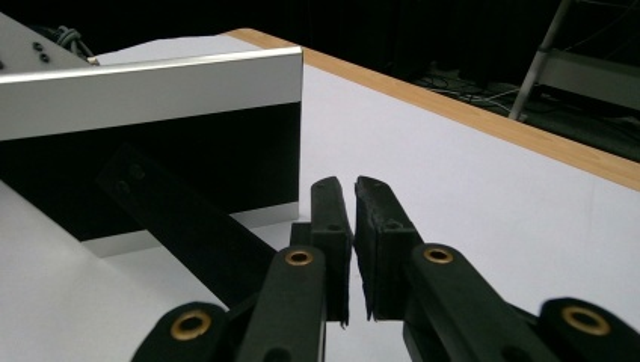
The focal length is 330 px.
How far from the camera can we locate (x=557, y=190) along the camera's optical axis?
31.4 cm

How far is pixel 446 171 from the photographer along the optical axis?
333 mm

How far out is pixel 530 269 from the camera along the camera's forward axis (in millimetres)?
246

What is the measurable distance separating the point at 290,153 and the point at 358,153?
14.5cm

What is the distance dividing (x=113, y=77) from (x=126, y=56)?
475mm

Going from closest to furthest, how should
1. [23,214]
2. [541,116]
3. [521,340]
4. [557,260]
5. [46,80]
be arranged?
[521,340]
[46,80]
[557,260]
[23,214]
[541,116]

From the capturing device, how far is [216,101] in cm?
18.0

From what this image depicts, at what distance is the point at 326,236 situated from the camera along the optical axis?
76 millimetres

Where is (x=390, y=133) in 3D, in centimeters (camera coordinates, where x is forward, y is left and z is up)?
(38.3, -8.2, 5.5)

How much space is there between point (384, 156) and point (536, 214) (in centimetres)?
14.9

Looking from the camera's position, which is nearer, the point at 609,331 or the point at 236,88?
the point at 609,331

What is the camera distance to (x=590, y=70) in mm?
1333

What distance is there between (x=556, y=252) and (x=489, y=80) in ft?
7.036

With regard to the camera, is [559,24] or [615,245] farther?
[559,24]

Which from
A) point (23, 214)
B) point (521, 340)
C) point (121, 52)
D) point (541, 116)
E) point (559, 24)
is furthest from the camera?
point (541, 116)

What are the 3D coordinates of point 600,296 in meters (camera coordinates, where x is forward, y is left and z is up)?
(0.231, -0.198, -0.082)

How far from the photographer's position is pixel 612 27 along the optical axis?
1528mm

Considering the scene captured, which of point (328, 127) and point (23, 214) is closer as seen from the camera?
point (23, 214)

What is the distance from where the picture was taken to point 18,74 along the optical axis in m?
0.148

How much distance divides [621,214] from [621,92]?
1.417 meters

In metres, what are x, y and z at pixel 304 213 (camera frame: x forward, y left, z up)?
(0.283, 0.013, -0.028)

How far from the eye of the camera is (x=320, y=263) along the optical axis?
6.8cm

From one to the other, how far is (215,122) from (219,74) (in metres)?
0.030
